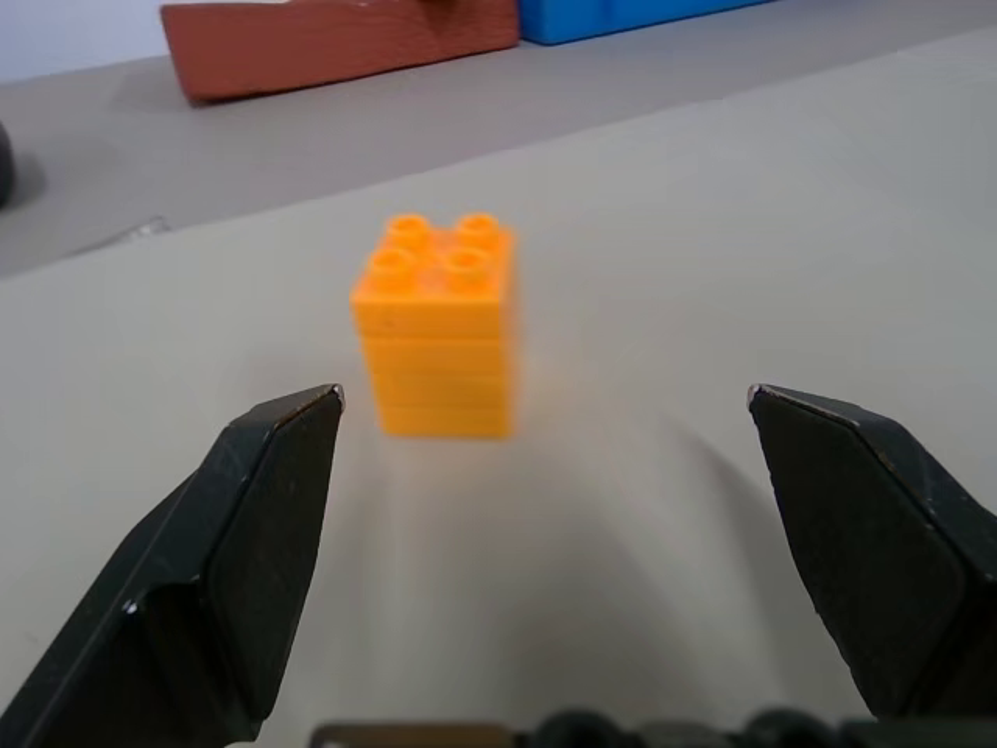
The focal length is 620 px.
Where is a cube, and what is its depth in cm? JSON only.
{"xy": [433, 326], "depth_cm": 11.9}
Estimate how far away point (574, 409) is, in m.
0.14
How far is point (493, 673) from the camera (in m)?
0.10
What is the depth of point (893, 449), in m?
0.07
